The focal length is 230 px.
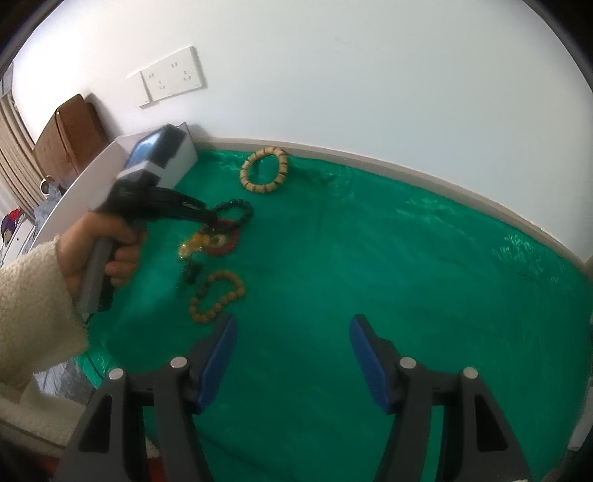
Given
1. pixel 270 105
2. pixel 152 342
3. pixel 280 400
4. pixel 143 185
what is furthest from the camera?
pixel 270 105

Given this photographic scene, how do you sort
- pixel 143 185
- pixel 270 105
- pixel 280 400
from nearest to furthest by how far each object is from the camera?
1. pixel 143 185
2. pixel 280 400
3. pixel 270 105

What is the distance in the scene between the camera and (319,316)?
0.250 m

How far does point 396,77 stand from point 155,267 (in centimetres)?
44.0

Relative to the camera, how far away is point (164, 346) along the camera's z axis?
24.2 cm

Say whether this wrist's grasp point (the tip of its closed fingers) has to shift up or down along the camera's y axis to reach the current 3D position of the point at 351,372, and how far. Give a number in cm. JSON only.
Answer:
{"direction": "down", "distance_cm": 8.8}

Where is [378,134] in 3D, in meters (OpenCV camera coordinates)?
(0.127, -0.180, 0.287)

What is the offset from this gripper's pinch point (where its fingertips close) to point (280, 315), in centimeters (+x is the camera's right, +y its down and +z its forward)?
(-1.6, 3.3, 12.7)

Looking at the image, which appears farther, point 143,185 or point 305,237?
point 305,237

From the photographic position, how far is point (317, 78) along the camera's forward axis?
250 mm

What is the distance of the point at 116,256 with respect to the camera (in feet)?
0.598

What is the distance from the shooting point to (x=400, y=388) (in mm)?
64

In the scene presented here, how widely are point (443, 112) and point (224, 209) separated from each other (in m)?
0.366

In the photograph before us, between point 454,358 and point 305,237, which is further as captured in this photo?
point 305,237

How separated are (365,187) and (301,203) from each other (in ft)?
0.340

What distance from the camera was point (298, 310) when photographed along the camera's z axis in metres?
0.257

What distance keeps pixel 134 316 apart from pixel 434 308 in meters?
0.409

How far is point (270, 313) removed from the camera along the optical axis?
258mm

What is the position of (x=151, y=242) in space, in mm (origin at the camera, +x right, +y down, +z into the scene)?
(-242, -22, 337)

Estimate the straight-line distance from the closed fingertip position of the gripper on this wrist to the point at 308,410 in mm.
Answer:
142

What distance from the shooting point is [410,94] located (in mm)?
215

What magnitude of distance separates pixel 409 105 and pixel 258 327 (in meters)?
0.347

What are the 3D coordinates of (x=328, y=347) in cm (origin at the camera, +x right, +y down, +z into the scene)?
(3.9, 10.0, 23.1)

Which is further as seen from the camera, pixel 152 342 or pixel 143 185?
pixel 152 342

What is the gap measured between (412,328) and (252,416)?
0.204 m

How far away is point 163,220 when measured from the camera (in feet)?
1.184

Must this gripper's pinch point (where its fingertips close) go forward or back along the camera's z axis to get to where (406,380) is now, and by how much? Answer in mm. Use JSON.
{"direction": "back", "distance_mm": 65}
